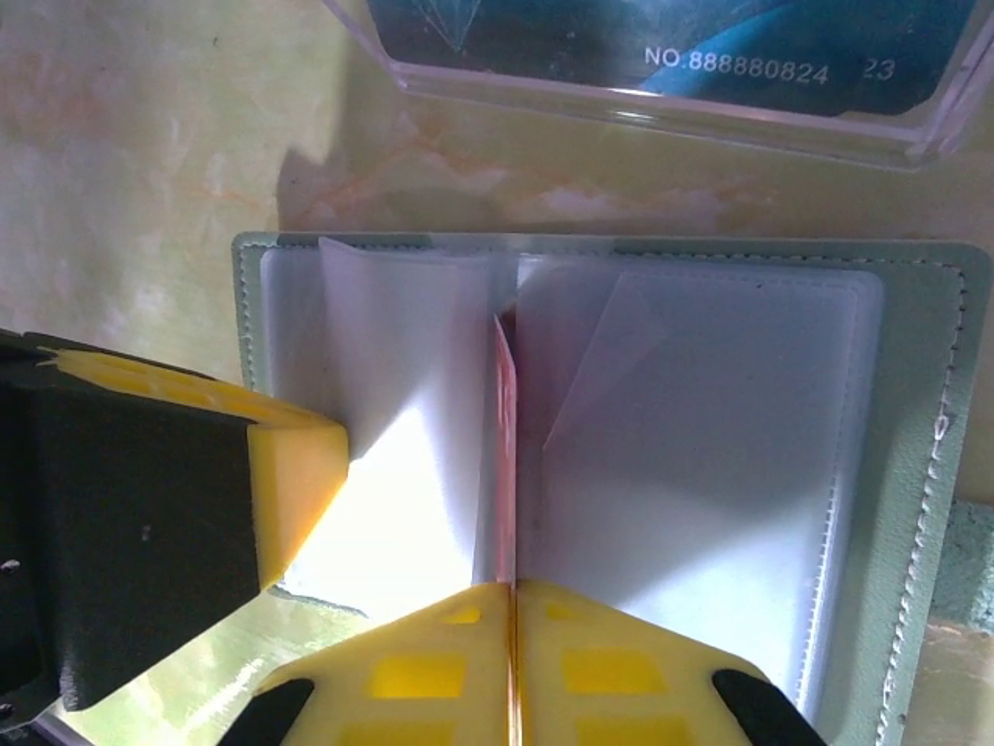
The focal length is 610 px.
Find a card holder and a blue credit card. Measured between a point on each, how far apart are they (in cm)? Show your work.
Card holder: pixel (854, 341), depth ≈ 10.0 cm
Blue credit card: pixel (827, 58), depth ≈ 8.5 cm
Gap in the image plane ≈ 4.1 cm
Depth gap = 10.0 − 8.5 = 1.5 cm
Distance = √(gap in the image plane² + depth gap²) = √(4.1² + 1.5²) = 4.4 cm
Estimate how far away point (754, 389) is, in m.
0.105
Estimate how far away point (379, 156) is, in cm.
14.0
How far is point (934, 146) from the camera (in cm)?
9.2
